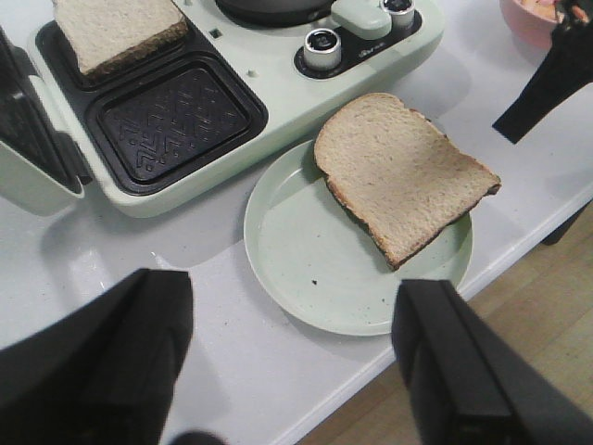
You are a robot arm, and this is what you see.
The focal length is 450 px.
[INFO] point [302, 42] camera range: 43 cm
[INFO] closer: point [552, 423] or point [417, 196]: point [552, 423]
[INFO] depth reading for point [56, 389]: 7 cm
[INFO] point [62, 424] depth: 7 cm
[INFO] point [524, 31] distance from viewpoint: 45 cm
